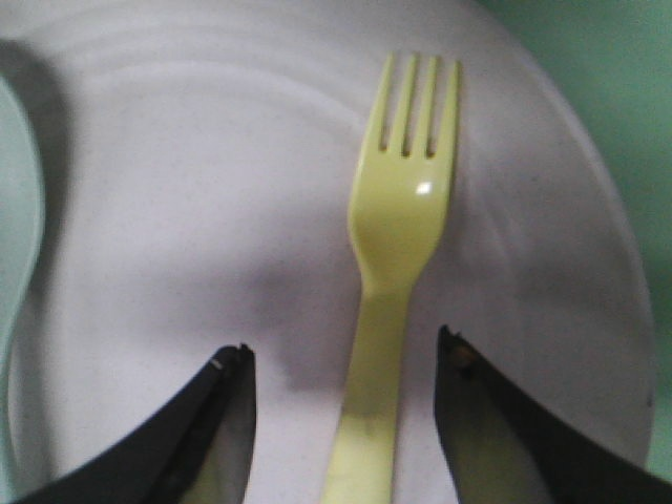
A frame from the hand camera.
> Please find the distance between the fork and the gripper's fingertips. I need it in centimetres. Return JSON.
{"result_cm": 4.5}
